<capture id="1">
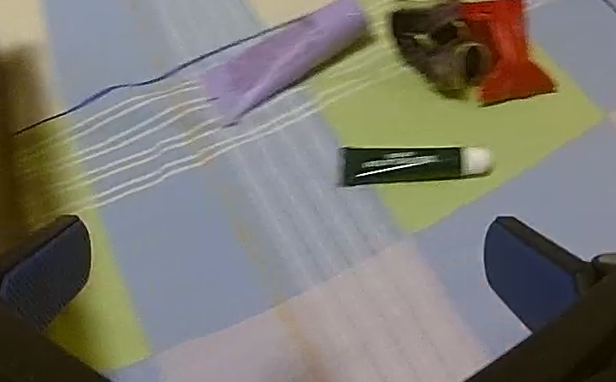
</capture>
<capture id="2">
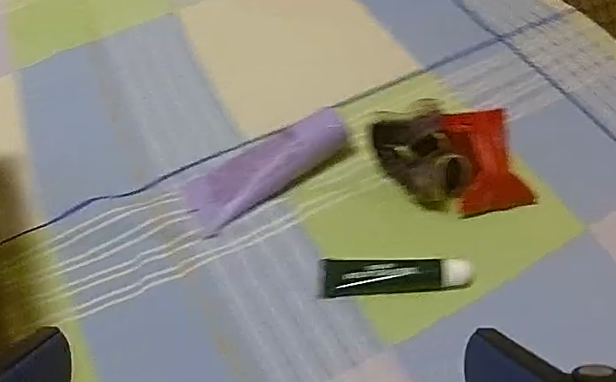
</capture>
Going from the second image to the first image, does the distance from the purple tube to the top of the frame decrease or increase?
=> decrease
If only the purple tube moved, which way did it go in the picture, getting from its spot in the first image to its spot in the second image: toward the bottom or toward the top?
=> toward the bottom
